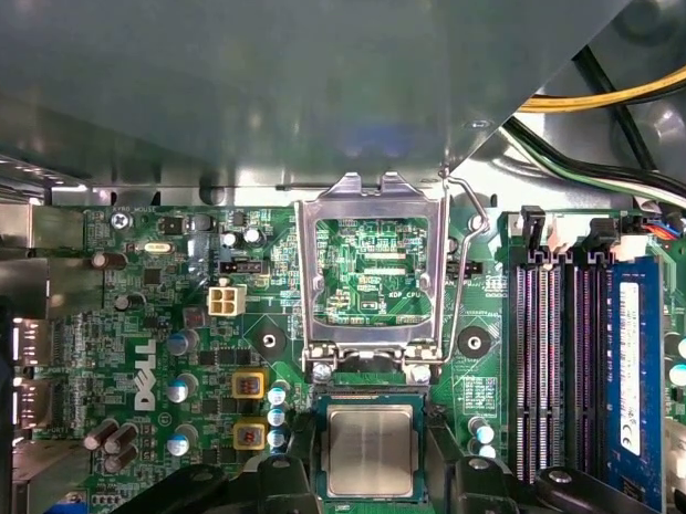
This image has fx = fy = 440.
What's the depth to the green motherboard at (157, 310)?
161 millimeters.
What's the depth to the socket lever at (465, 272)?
153 millimeters.
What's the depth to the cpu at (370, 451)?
151 millimeters.
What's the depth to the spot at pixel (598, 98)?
128 millimeters.
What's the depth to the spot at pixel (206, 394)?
160 millimeters.
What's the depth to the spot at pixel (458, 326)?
159 millimeters.
